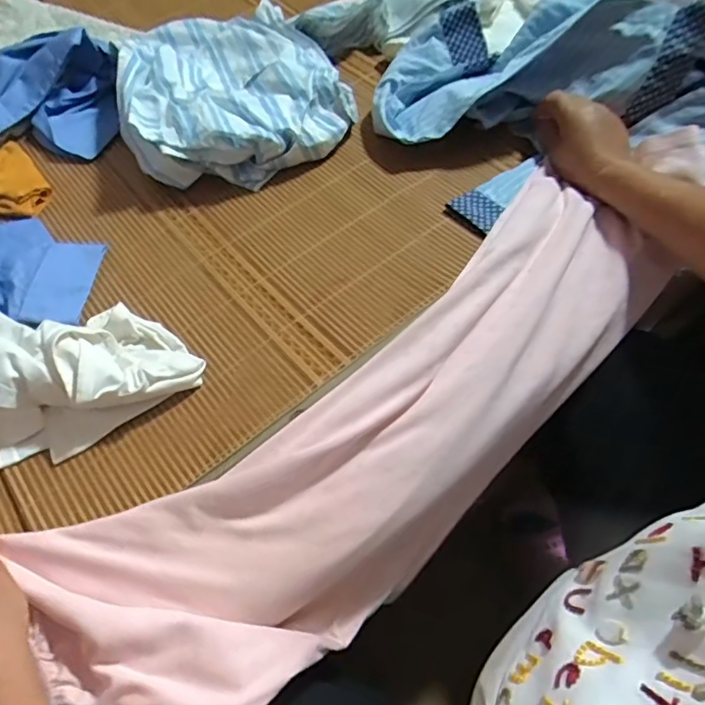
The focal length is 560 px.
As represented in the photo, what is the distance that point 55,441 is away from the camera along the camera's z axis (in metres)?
0.487

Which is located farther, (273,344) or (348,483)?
(273,344)

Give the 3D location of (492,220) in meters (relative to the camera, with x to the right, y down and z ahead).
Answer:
(0.151, -0.144, 0.620)

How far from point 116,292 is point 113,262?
0.153 ft

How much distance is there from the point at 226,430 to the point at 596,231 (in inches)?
16.90

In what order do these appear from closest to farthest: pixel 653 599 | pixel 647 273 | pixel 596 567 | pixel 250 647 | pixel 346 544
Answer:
pixel 653 599
pixel 596 567
pixel 250 647
pixel 346 544
pixel 647 273

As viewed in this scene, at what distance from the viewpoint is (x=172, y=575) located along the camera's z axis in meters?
0.425

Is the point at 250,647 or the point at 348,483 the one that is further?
the point at 348,483

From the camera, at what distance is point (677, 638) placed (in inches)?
11.35

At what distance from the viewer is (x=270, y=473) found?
45.8cm

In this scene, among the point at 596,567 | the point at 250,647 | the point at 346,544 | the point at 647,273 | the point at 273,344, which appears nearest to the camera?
the point at 596,567

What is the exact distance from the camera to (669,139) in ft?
2.066

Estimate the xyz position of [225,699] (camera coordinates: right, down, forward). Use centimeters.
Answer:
(-8.7, 23.6, 37.8)

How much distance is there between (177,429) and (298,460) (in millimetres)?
119

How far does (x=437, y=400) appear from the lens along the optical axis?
0.502 m

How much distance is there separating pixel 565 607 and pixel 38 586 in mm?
361

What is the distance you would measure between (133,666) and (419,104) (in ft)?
2.155

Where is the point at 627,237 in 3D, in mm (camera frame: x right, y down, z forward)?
(283, -119, 600)

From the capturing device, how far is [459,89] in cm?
68.7

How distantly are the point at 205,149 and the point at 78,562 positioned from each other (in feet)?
1.458

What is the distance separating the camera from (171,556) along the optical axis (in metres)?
0.432

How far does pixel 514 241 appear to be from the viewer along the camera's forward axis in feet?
1.887

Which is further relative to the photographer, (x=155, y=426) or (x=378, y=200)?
(x=378, y=200)
